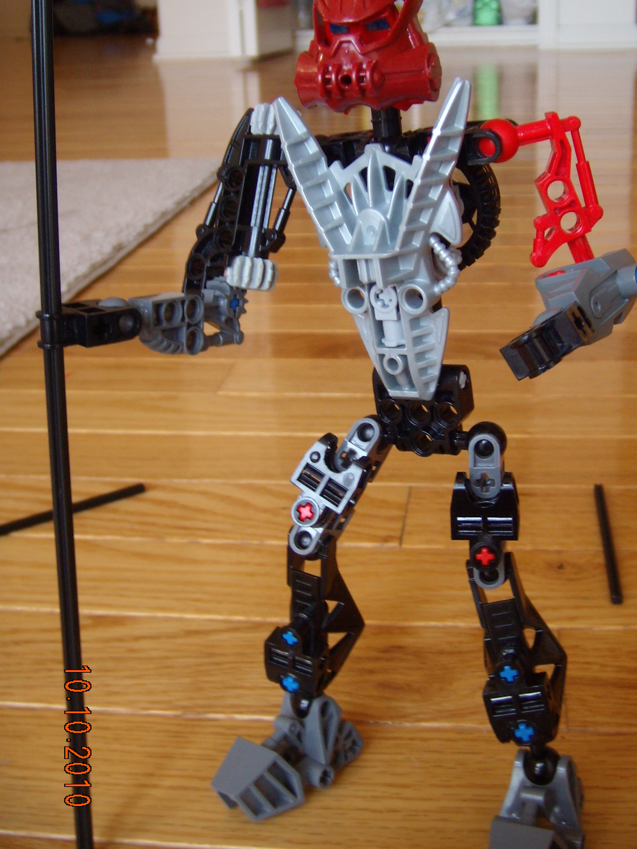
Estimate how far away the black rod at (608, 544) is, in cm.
44.2
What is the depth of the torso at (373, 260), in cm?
26.5
